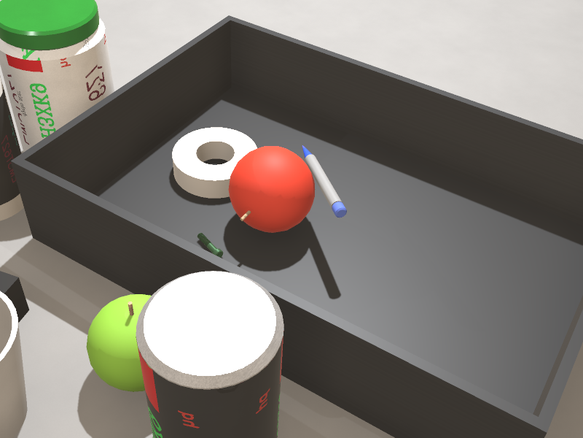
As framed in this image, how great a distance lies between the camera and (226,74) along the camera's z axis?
68.5 cm

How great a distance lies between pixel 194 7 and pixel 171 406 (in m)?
0.58

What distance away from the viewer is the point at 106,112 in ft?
1.82

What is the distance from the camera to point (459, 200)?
0.59 m

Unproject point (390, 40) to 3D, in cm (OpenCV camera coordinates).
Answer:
(10.9, -19.7, 79.0)

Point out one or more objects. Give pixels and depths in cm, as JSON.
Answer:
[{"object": "pen", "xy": [324, 184], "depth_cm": 51.8}, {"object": "bolt", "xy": [210, 245], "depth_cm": 53.6}]

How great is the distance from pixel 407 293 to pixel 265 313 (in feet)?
0.60

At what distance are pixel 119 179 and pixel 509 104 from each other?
0.39 metres

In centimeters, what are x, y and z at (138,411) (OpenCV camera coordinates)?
(-9.4, 11.9, 44.3)

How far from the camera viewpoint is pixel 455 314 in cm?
50.6

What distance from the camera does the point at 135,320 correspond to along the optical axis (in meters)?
0.42

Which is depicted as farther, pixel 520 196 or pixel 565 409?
pixel 520 196

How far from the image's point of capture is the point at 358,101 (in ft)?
2.06

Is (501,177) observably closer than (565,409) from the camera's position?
No

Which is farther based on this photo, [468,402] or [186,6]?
[186,6]

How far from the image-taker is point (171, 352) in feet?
1.12

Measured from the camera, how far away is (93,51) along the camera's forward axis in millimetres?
529

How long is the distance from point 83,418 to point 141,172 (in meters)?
0.23
